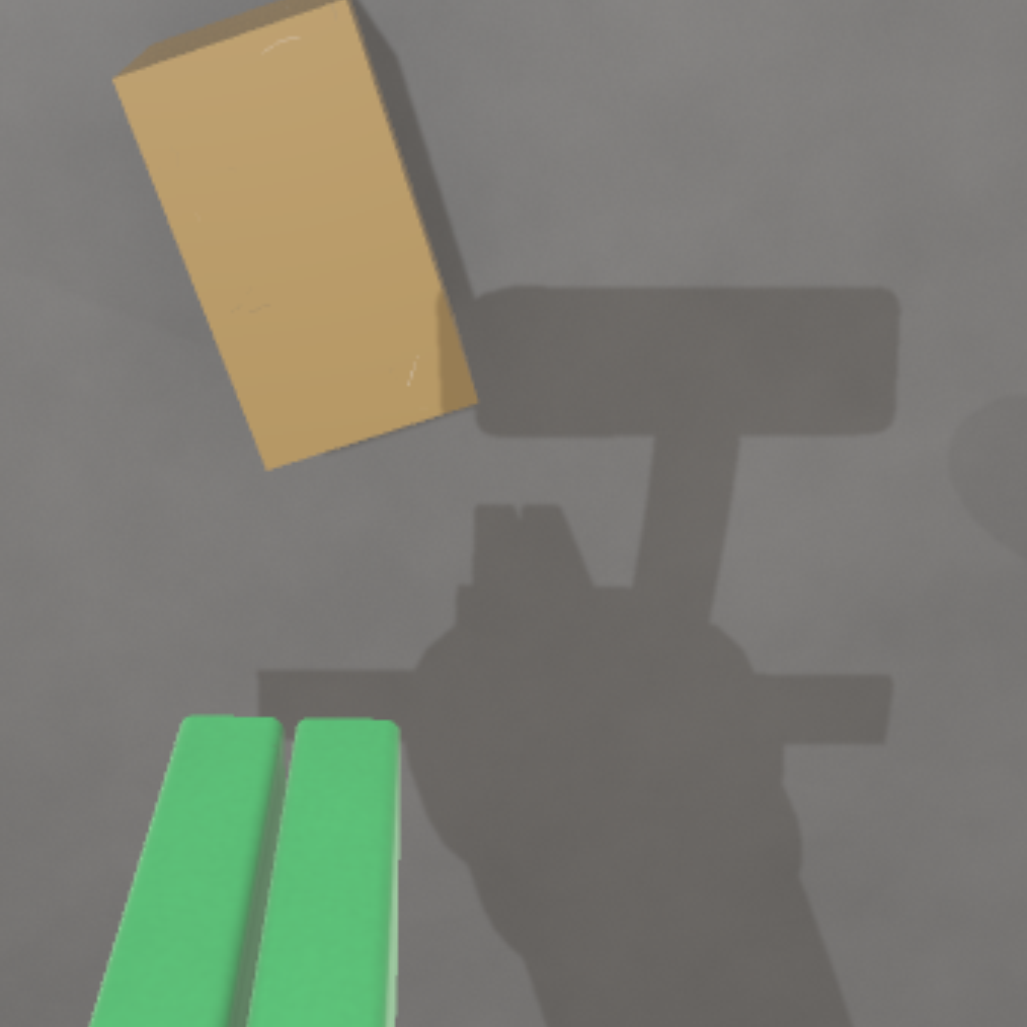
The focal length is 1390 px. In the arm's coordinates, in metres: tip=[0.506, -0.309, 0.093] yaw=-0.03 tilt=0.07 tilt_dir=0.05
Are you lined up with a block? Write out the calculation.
Block: at (299, 223)
Where the gripper would land: (315, 312)
Offset right in the image ≈ -0.002 m
Offset up in the image ≈ 0.016 m
Image right, in the arm's axes = (cos(yaw), sin(yaw)) = (cos(-0.03), sin(-0.03)) = (1.000, -0.030)
Image up, in the arm's axes = (-sin(yaw), cos(yaw)) = (0.030, 1.000)
Move = offset right * image right + offset up * image up = -0.002 * (1.000, -0.030) + 0.016 * (0.030, 1.000) = (-0.002, 0.016) m
New position = tip + move = (0.506, -0.309) + (-0.002, 0.016) = (0.504, -0.293) m
Length of the move = sqrt((-0.002)^2 + 0.016^2) = 0.016 m
Lined up (within 0.02 m)? 0.016 < 0.02, so yes
